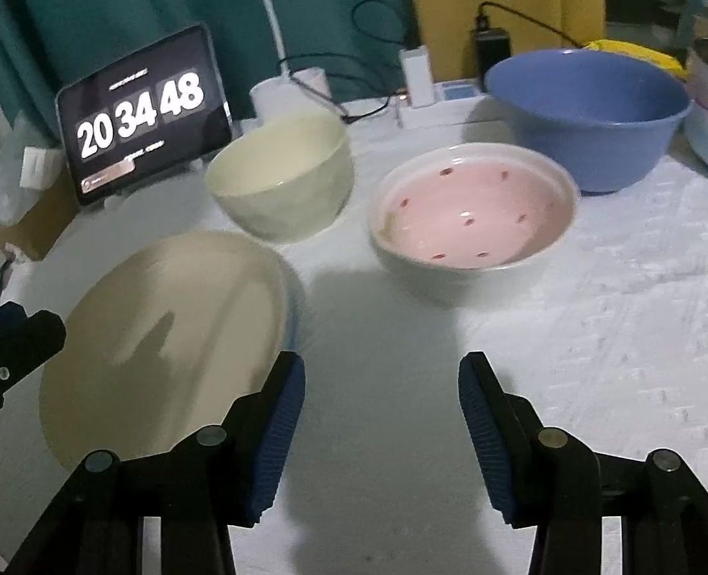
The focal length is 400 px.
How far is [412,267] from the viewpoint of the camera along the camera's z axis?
0.622ft

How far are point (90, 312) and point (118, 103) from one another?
298mm

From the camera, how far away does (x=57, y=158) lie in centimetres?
40.0

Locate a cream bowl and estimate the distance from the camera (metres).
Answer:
(284, 186), 0.251 metres

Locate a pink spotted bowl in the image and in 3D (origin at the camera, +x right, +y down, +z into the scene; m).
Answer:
[471, 228], at (0.080, -0.040, 0.260)

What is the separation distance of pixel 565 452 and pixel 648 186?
11.36 inches

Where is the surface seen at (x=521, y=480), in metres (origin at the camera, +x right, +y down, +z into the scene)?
(0.032, 0.039, 0.068)

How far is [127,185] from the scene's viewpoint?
441 millimetres

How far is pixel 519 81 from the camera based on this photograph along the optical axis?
278 millimetres

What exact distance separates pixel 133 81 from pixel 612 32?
761 mm

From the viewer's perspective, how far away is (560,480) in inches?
2.42

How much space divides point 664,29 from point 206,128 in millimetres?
789

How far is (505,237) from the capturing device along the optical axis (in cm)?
24.6

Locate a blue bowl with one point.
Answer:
(588, 114)

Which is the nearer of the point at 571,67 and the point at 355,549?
the point at 355,549

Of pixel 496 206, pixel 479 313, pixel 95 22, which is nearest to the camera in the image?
pixel 479 313

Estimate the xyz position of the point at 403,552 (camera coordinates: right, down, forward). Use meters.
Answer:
(0.019, 0.117, 0.146)

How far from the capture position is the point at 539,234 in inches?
8.87

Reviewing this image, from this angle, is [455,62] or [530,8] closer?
[530,8]

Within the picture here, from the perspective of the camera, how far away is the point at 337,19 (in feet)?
1.281
